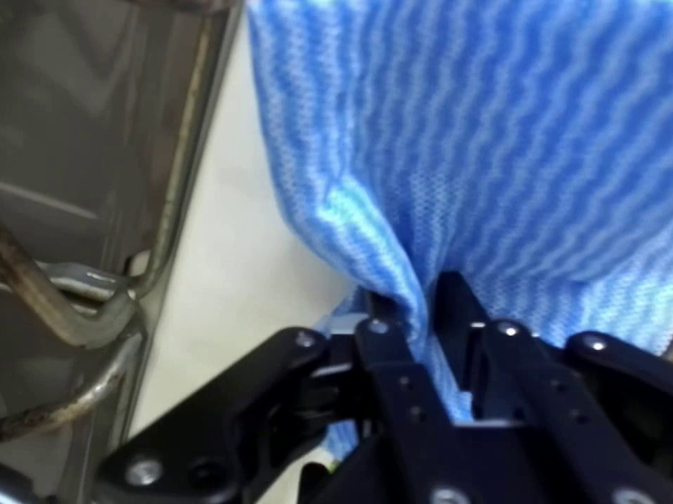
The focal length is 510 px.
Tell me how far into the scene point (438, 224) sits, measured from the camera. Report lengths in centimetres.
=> 14.2
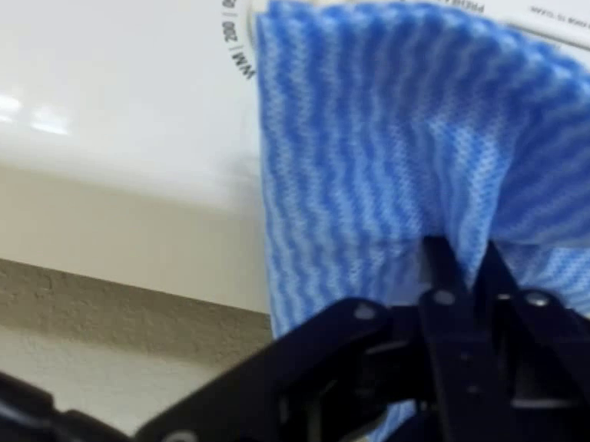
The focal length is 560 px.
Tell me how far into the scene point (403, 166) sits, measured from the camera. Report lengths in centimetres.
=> 15.1
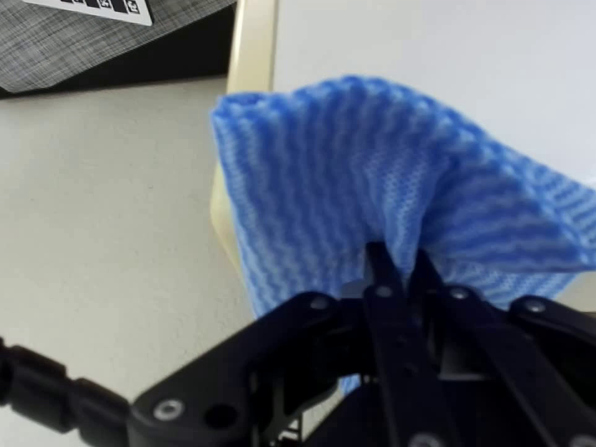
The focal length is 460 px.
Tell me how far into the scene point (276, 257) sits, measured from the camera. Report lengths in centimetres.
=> 16.2
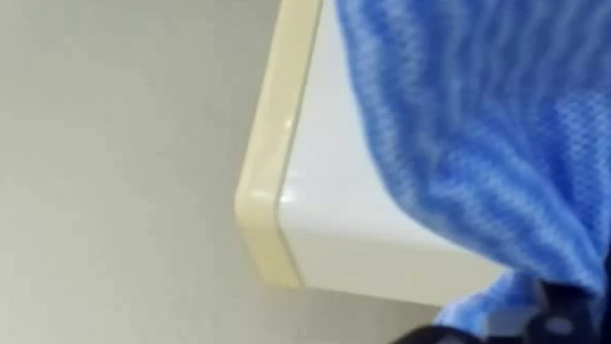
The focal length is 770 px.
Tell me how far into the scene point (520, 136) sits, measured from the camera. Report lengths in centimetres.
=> 13.7
